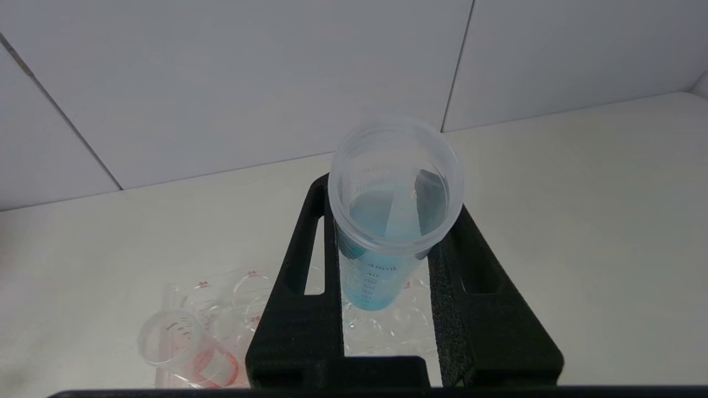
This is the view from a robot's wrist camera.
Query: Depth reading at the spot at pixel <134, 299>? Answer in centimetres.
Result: 34.0
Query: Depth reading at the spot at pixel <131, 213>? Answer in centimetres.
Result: 40.2
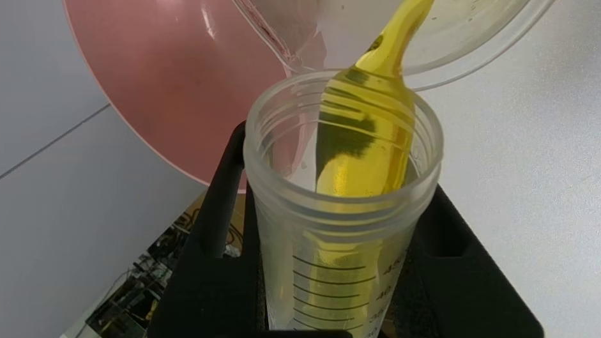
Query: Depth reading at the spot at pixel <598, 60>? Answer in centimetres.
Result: 16.9
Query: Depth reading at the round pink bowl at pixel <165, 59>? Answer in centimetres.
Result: 25.6
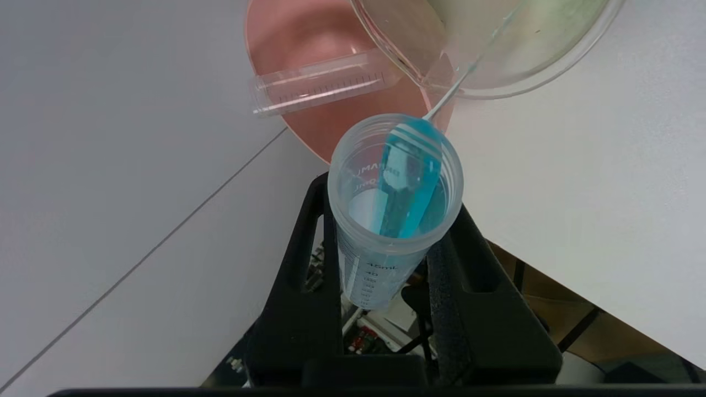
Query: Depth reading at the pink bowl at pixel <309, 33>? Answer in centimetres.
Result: 26.4
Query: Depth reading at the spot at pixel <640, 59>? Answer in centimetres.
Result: 17.6
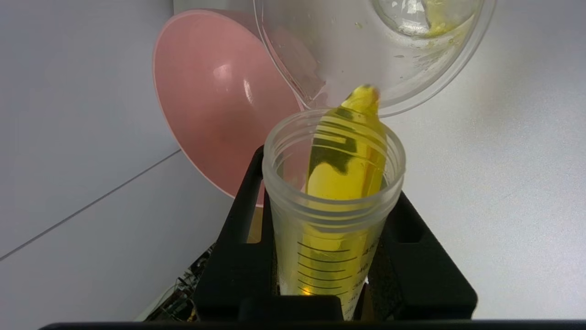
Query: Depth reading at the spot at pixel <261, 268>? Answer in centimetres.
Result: 7.0
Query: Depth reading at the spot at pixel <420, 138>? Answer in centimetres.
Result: 22.1
